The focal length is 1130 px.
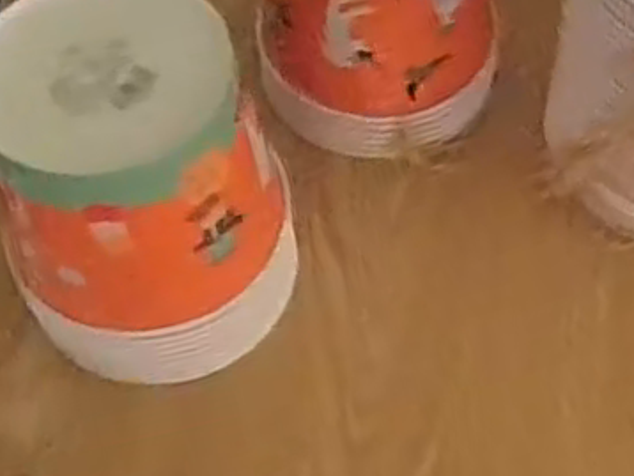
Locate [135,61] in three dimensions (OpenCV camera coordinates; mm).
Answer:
(-89, -87, 563)

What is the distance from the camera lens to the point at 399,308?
693mm

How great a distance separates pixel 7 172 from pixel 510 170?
33.5 centimetres

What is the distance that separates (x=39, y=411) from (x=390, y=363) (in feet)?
0.674

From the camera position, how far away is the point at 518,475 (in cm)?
64.0

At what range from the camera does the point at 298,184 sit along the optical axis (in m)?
0.738

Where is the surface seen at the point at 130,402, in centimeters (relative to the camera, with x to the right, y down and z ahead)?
(-10.8, 9.5, 67.6)

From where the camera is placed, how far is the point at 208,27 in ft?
1.859

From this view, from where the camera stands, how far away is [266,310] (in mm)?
697

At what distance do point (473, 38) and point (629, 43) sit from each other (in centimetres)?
17.6

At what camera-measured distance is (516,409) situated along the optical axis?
2.155 ft

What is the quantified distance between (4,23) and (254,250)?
6.90 inches

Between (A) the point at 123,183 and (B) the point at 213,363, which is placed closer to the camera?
(A) the point at 123,183

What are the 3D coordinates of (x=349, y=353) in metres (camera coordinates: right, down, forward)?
(0.020, 0.068, 0.680)

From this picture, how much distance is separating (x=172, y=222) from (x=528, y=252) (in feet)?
0.829

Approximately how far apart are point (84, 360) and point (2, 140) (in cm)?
18.7

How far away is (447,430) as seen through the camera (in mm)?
654

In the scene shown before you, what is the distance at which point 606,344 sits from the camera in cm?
67.9

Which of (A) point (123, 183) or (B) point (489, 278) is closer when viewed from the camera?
(A) point (123, 183)

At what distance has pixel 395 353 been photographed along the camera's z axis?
0.678 metres
